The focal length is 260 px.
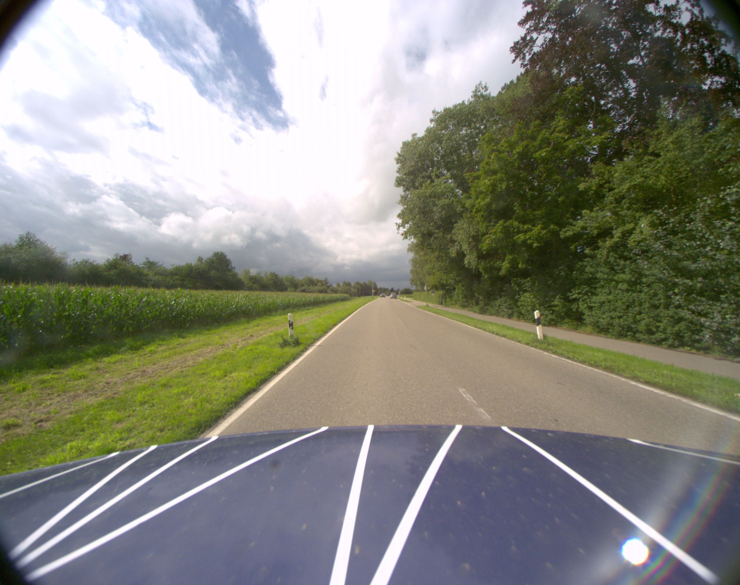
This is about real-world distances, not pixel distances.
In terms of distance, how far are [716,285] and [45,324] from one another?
18255 millimetres

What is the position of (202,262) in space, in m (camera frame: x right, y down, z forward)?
(-49.56, -9.55, 76.32)

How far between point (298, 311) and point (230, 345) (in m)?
15.8

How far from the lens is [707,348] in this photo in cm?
794

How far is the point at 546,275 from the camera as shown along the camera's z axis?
13807 millimetres

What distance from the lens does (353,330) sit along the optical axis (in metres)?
11.6

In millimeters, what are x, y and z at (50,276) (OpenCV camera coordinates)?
(-56789, -3285, 46046)

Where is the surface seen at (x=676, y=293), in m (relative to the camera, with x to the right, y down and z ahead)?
(8.97, -0.06, 7.65)

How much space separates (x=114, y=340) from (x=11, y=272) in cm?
6020

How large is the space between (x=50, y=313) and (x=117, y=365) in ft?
9.46

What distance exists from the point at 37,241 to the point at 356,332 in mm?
71489

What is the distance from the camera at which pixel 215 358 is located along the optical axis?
7346 millimetres

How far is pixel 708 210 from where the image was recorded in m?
8.23

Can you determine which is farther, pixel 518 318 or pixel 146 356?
pixel 518 318

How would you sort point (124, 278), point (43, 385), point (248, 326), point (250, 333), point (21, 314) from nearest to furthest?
point (43, 385) → point (21, 314) → point (250, 333) → point (248, 326) → point (124, 278)

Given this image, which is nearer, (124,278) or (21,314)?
(21,314)

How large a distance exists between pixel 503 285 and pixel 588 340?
405 inches

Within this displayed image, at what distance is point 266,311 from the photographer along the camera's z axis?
67.3 ft

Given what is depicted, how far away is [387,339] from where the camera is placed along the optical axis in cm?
939

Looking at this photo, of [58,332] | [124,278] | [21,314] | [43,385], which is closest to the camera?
[43,385]

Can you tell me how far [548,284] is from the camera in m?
14.4

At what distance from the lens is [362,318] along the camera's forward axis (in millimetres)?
16755

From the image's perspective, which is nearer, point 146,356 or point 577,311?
point 146,356
